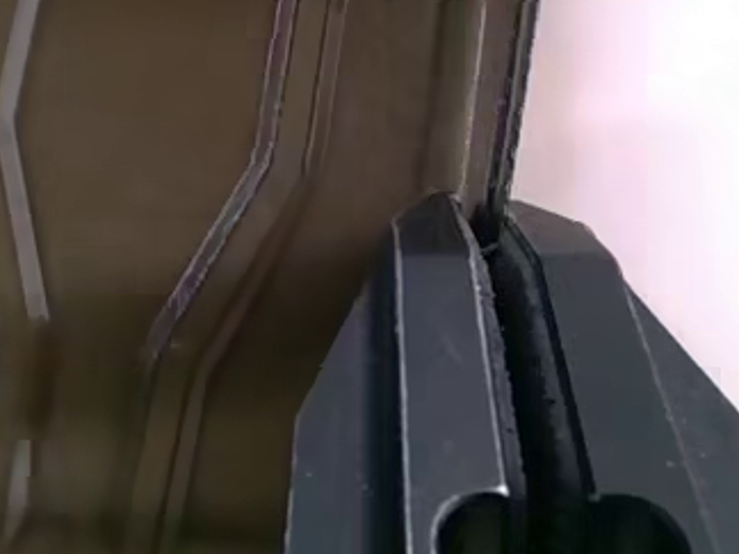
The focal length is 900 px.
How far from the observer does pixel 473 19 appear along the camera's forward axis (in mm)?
103

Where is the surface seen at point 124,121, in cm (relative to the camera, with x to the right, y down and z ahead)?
(-2.6, -1.6, 9.4)

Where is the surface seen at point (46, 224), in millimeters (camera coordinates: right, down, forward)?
(-33, -5, 91)

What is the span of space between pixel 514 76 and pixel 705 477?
55 millimetres

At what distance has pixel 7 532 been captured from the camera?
8.8 centimetres

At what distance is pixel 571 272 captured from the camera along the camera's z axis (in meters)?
0.075

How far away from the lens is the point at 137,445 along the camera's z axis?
0.299 ft

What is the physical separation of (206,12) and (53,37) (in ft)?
0.054

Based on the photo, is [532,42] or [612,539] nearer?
[612,539]

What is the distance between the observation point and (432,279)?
0.075m

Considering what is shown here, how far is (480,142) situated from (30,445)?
0.188 feet

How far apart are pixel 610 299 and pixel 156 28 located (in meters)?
0.056

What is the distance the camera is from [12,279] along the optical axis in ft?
0.296

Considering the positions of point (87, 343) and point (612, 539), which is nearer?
point (612, 539)

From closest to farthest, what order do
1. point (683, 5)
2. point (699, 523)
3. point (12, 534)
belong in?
point (699, 523)
point (12, 534)
point (683, 5)

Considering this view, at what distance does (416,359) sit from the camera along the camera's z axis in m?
0.067

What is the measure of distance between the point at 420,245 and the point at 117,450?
0.037 meters

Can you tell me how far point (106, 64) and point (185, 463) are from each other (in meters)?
0.042

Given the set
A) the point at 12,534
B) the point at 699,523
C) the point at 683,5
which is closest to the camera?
the point at 699,523

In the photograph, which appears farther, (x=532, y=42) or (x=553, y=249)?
(x=532, y=42)

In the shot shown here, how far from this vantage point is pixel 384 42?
102 millimetres

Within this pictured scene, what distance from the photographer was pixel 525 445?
0.222 feet

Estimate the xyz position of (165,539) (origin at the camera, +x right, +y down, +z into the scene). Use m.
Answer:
(-0.020, 0.026, 0.091)
